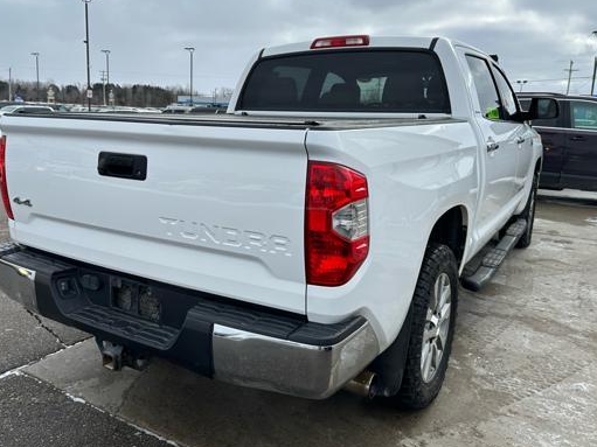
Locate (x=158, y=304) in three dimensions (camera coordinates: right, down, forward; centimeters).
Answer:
(-62, 36, 242)

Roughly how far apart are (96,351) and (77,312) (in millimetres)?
1196

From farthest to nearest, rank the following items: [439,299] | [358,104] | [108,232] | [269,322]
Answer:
1. [358,104]
2. [439,299]
3. [108,232]
4. [269,322]

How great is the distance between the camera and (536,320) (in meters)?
4.48

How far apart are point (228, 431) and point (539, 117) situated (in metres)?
3.70

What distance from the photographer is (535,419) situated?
10.1ft

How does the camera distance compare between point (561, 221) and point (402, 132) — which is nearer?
point (402, 132)

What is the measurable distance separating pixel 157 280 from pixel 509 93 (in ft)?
13.7

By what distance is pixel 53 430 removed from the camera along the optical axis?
2803 millimetres

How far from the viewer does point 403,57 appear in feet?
12.8

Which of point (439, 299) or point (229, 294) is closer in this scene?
point (229, 294)

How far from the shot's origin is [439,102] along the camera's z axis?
147 inches

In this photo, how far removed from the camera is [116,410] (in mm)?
3013

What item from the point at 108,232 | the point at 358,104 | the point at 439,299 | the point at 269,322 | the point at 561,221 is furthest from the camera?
the point at 561,221

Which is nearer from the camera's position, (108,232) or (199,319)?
(199,319)

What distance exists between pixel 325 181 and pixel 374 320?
626mm

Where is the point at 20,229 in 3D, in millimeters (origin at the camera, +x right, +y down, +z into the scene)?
(-1499, 32, 2903)

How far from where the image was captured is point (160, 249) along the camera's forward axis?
237cm

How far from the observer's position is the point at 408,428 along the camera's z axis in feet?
9.59

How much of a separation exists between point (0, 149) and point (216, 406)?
1.85 meters

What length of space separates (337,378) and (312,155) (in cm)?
82

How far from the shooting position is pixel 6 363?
3.44 m

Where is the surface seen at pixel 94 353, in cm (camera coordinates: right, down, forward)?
(-137, 87, 364)
